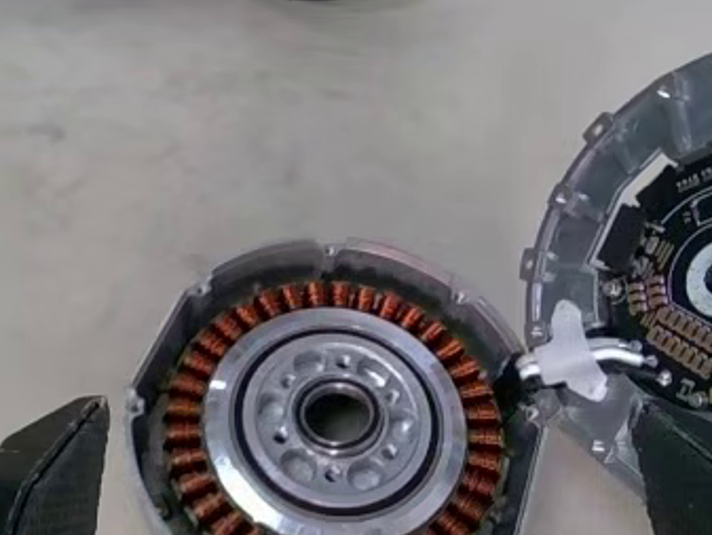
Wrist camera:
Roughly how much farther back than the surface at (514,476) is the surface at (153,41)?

roughly 0.093 m

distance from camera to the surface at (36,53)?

roughly 0.258 m

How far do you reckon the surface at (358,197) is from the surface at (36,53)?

roughly 0.112 m

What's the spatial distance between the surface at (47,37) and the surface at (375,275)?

roughly 0.141 m

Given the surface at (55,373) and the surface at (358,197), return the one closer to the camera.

the surface at (55,373)

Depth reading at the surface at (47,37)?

roughly 0.262 m

